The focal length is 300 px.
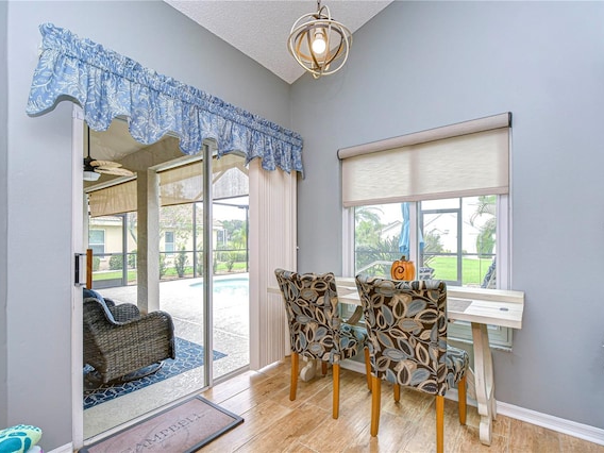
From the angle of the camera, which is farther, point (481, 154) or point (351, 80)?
point (351, 80)

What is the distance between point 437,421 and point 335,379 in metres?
0.65

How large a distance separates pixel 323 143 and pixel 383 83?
2.52 ft

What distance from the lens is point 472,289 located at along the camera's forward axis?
2220 mm

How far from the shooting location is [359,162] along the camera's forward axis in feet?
9.39

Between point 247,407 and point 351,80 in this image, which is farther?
point 351,80

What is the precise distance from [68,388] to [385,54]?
3365 millimetres

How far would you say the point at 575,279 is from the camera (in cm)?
189

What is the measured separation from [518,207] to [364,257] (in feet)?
4.34

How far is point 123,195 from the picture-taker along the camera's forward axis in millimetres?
2058

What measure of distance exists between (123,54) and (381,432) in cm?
294

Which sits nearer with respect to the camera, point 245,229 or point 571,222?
point 571,222

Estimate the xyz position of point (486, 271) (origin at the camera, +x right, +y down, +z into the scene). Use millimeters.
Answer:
(1422, 348, 2310)

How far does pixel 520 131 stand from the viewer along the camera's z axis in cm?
207

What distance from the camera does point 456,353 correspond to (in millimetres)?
1885

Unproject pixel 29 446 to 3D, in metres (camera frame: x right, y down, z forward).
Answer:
(-1.13, 0.91, 1.23)

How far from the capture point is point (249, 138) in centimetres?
262

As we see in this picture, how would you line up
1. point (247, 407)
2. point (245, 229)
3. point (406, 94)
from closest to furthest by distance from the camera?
point (247, 407)
point (406, 94)
point (245, 229)

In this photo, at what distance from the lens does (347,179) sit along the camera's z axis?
2937 mm

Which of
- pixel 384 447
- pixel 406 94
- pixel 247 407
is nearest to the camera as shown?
pixel 384 447

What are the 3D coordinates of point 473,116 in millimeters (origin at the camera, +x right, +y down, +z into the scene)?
(1288, -827, 2247)

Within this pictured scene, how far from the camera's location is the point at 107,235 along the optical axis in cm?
195

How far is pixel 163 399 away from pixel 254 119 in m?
2.37
